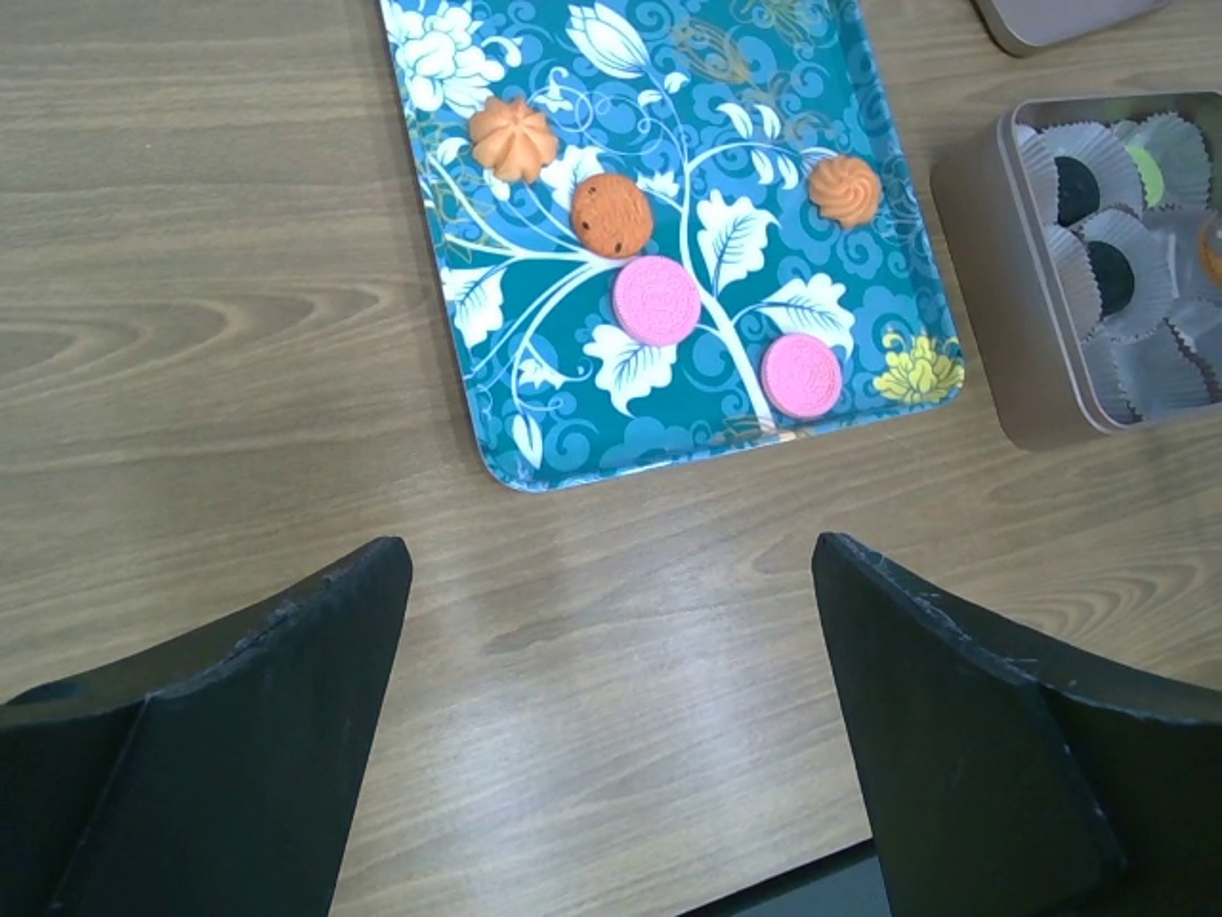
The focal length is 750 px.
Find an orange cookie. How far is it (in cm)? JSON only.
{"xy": [613, 218], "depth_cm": 36.1}
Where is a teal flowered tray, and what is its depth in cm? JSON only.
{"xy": [711, 100], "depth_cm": 39.5}
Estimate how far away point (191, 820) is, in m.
0.075
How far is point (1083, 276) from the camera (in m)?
0.421
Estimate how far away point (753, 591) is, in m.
0.361
